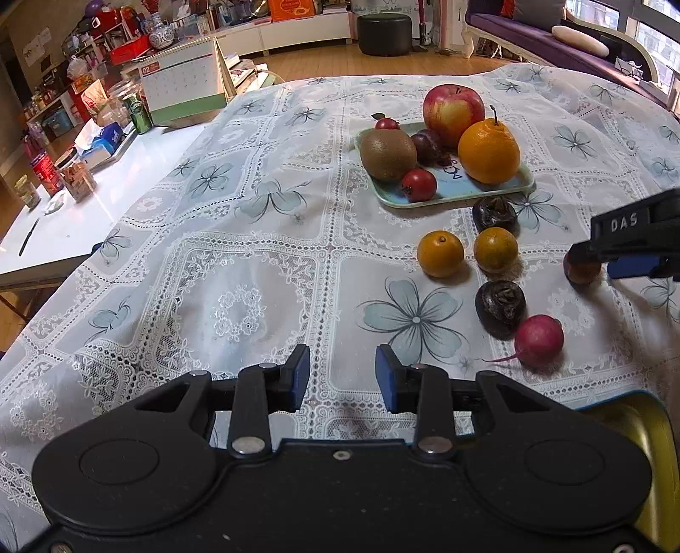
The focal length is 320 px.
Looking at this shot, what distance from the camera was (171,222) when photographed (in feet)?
1.278

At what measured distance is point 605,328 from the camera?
0.627 feet

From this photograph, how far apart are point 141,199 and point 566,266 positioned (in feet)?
1.944

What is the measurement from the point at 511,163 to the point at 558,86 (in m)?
0.463

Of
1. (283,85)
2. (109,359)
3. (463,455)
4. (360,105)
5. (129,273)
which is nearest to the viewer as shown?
(463,455)

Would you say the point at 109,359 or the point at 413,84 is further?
the point at 413,84

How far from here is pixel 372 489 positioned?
4.9 cm

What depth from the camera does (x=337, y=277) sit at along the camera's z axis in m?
0.247

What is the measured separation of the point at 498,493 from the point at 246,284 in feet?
0.752

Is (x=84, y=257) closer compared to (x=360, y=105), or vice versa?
(x=360, y=105)

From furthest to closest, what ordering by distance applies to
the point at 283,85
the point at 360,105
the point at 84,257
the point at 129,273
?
the point at 283,85 → the point at 84,257 → the point at 360,105 → the point at 129,273

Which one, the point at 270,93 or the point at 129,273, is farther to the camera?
the point at 270,93

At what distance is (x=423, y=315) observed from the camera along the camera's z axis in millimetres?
226

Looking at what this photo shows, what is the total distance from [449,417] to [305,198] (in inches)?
9.81

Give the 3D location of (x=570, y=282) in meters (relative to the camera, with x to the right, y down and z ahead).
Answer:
(0.197, 0.004, 0.223)

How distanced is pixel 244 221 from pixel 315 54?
242.7cm

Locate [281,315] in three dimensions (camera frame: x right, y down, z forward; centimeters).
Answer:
(-4.5, 2.8, 22.8)

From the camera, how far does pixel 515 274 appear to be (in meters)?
0.239

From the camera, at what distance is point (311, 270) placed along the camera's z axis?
251 millimetres

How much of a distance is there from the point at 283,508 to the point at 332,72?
211.2cm

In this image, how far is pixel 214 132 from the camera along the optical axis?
0.543 m

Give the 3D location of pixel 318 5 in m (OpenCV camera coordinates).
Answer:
(-0.199, -2.214, 1.861)

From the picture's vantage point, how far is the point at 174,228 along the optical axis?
36.5 cm
